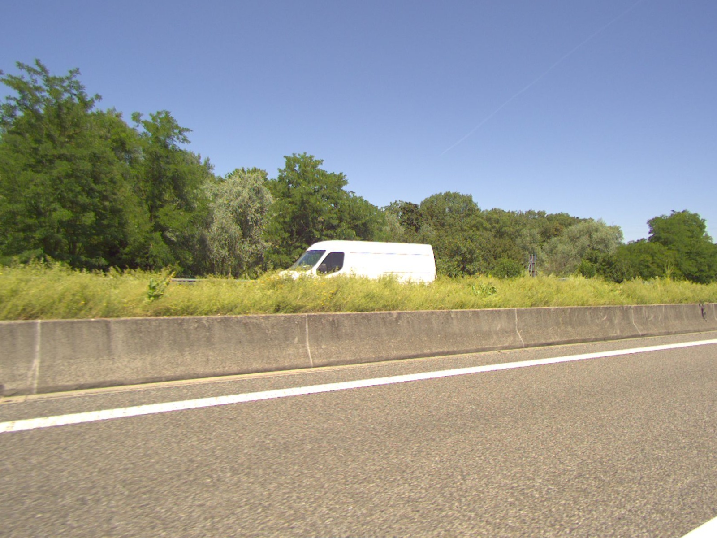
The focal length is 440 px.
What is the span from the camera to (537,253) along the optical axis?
71.3 metres

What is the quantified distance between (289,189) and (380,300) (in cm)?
2856

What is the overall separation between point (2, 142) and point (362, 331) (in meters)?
26.9

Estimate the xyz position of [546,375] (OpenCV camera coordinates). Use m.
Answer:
(2.82, 1.53, 6.72)

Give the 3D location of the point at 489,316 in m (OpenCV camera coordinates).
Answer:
(2.81, 0.98, 9.57)

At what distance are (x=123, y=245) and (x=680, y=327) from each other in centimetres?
3257

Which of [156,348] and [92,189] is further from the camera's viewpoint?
[92,189]

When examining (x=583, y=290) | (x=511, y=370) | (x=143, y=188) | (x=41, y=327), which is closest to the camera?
(x=41, y=327)

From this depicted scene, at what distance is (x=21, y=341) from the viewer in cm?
516

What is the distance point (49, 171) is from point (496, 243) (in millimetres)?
61549

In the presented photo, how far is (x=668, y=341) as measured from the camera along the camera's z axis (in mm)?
10789

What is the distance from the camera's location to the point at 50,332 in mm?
5355

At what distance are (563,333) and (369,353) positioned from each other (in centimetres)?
563

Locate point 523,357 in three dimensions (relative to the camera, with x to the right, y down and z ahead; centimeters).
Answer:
(296, 153, 804)

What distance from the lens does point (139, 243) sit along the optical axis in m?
31.7

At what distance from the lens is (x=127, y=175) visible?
3008 centimetres

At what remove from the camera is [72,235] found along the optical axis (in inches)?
985

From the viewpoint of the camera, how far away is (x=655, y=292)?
14041 mm

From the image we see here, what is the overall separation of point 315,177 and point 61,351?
30771mm

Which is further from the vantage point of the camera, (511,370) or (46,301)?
(511,370)

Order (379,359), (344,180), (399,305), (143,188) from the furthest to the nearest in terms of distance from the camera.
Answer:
1. (344,180)
2. (143,188)
3. (399,305)
4. (379,359)

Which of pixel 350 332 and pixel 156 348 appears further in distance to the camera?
pixel 350 332

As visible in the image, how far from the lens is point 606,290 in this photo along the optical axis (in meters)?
13.0
